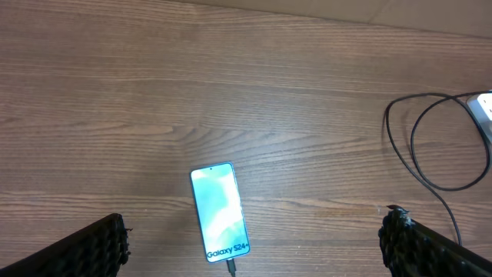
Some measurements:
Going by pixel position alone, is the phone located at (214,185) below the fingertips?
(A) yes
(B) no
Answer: B
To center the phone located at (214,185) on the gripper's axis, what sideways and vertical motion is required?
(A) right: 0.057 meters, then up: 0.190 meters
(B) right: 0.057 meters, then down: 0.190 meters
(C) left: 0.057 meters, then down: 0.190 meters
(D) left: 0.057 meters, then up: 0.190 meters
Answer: C
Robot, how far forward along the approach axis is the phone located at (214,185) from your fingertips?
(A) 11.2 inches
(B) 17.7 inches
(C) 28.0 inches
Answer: A
